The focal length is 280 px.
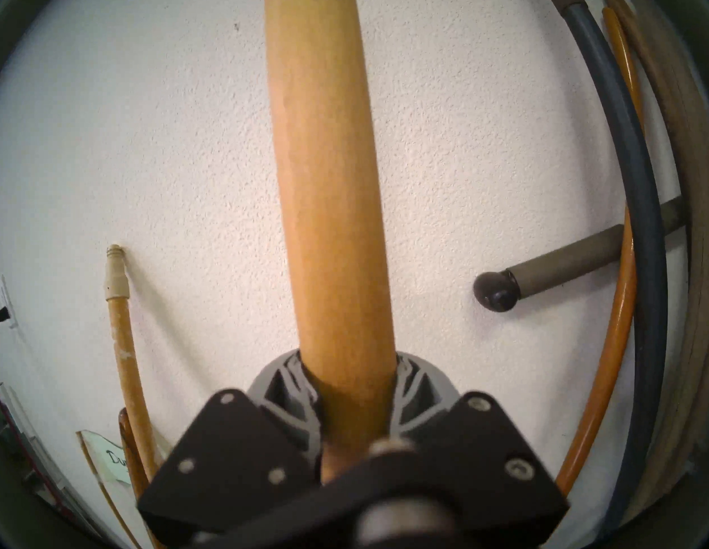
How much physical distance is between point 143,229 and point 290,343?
0.23 metres

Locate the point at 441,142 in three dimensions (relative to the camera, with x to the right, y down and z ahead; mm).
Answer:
(88, -133, 265)

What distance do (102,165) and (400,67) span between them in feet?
1.27

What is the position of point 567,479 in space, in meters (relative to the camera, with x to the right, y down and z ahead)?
(0.227, 0.219, 0.231)

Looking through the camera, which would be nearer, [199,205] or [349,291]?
[349,291]

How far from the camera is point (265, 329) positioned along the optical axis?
1.078 ft

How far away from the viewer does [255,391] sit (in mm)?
85

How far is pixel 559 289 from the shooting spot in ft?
0.94

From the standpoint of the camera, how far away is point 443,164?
27.0 centimetres

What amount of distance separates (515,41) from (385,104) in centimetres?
15.8

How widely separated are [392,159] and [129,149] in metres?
0.32

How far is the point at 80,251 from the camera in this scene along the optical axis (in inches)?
13.02

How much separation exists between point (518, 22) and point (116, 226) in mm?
537

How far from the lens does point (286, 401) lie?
89 millimetres

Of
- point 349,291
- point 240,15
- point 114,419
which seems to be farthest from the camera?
point 114,419

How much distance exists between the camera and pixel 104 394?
1.277 ft

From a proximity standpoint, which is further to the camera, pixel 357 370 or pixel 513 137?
pixel 513 137

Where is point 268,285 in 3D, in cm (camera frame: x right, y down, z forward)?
(-10.0, 1.3, 31.5)

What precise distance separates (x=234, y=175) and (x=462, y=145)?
0.24m

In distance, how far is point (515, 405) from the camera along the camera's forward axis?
0.32 meters

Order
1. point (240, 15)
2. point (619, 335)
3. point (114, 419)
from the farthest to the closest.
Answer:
point (114, 419) → point (240, 15) → point (619, 335)

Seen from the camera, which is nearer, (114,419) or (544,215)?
(544,215)

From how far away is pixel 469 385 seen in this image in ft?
1.06
